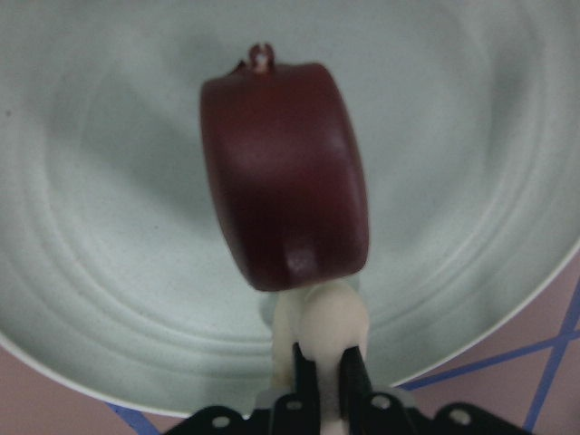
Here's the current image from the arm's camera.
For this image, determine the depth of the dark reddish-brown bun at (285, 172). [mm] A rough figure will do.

about 90 mm

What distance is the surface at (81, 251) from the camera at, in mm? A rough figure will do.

about 135 mm

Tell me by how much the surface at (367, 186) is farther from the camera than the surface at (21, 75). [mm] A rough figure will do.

about 50 mm

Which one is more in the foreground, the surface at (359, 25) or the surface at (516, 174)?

the surface at (359, 25)

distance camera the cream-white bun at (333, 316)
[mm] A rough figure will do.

about 147 mm

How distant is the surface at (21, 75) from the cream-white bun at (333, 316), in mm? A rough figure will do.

about 114 mm

